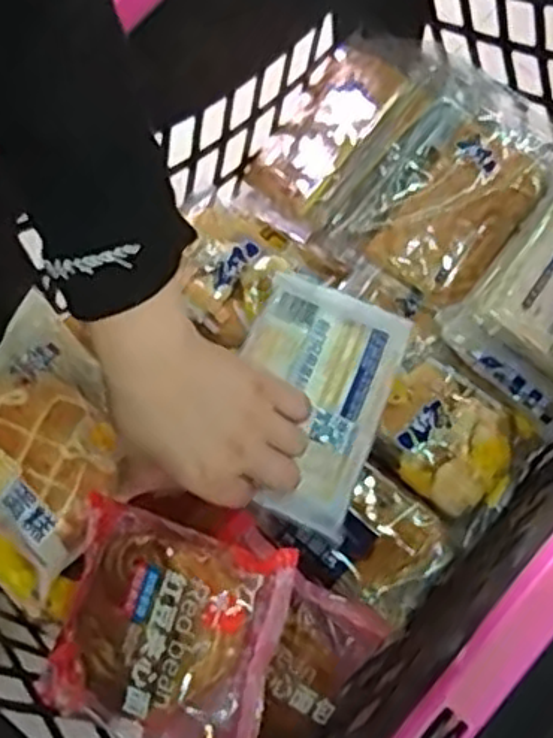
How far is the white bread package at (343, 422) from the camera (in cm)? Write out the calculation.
Edges: (345, 293), (268, 510)
Actual size ~ 14.3 cm
Apparent size = sqrt((345 - 268)**2 + (510 - 293)**2) = 230 px
Focal length ~ 880 px
Distance = focal length * actual size / apparent size = 880 * 14.3 / 230 = 54.7 cm
